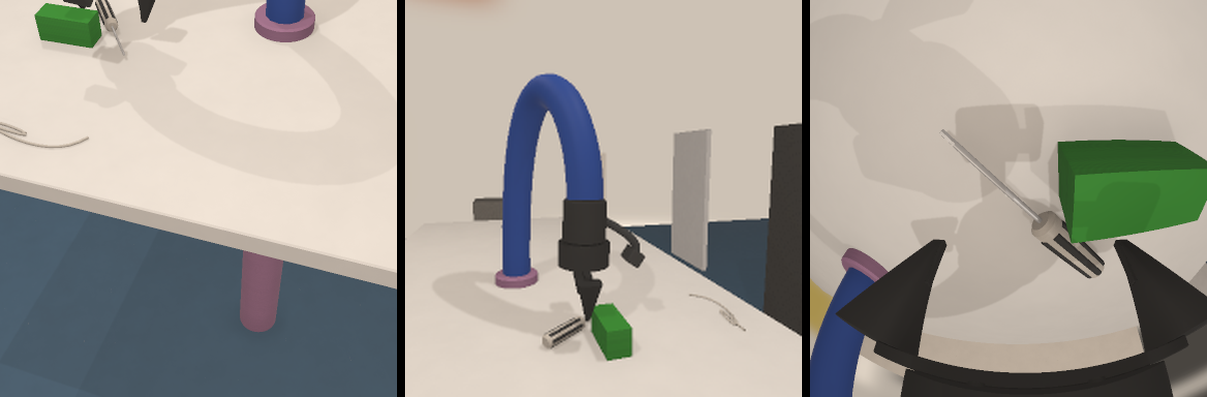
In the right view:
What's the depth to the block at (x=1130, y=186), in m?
About 0.062m.
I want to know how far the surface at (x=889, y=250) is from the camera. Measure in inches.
About 6.6in.
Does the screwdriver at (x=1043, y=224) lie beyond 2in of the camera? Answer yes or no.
Yes.
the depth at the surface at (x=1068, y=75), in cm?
About 7.5cm.
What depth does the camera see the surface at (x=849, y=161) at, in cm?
About 11.1cm.
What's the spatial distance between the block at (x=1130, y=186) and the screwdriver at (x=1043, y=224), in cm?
About 5.7cm.
